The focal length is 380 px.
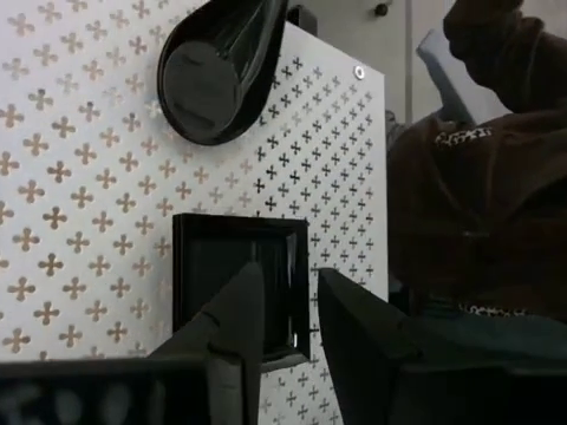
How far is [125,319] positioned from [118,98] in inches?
3.29

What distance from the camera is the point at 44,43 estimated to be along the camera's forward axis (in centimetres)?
12.7

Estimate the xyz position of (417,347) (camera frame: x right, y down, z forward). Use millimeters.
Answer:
(22, 22, 64)

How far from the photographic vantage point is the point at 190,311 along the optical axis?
139 millimetres

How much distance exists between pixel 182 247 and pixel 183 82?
2.63 inches

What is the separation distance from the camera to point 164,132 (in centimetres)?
15.4

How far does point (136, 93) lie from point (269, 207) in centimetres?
7.9

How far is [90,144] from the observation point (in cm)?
13.4

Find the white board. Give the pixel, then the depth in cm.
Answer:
(57,177), 12.6 cm

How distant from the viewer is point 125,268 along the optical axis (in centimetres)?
13.9

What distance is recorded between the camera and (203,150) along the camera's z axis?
0.546 ft

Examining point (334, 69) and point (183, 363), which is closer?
point (183, 363)

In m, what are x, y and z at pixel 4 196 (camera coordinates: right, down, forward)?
(-0.089, -0.005, 0.115)

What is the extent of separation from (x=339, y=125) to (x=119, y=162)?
5.30 inches

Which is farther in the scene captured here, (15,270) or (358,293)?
(15,270)

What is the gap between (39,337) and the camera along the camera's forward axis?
0.12 metres

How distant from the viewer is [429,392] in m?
0.05

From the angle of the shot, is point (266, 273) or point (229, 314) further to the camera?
point (266, 273)
